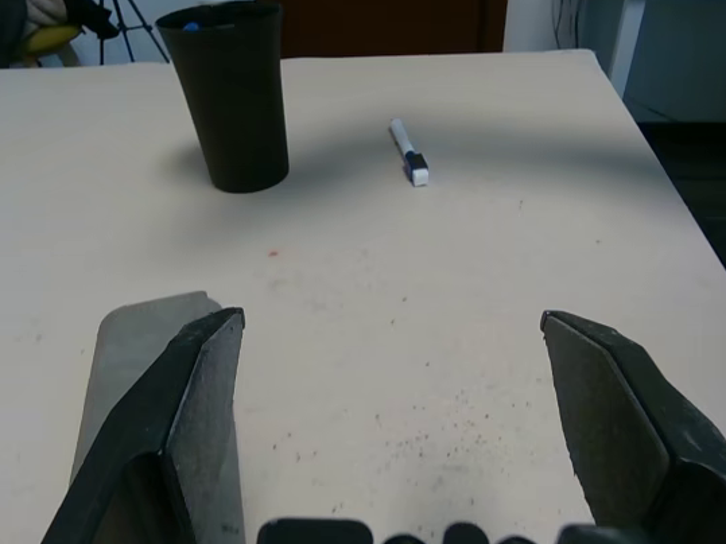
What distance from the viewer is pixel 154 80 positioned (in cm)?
62.3

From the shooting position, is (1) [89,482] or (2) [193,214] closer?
(1) [89,482]

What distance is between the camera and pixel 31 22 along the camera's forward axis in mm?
1301

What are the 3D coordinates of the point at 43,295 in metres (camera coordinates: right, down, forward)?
(-0.186, 0.014, 0.299)

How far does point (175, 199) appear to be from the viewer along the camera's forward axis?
15.02 inches

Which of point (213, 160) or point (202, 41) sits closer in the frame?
point (202, 41)

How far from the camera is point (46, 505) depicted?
7.63 inches

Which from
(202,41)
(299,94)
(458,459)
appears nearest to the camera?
(458,459)

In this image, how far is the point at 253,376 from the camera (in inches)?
9.46

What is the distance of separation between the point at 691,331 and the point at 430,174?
0.200 metres

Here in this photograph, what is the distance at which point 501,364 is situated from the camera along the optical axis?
9.33 inches

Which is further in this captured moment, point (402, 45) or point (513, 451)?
point (402, 45)

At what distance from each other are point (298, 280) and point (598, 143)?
264 millimetres

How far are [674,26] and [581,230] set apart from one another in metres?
1.518

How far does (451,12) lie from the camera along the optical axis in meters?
1.706

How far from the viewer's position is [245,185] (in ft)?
1.241

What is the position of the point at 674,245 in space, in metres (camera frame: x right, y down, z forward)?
(0.174, -0.015, 0.298)

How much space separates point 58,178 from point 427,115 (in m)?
0.320

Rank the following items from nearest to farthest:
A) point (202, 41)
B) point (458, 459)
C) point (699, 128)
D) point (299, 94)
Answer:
point (458, 459) < point (202, 41) < point (299, 94) < point (699, 128)

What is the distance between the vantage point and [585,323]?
10.9 cm

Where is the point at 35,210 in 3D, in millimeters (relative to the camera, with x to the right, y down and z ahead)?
(-244, -46, 381)

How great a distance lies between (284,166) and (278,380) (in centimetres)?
20.1

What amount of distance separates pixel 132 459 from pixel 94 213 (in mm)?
347
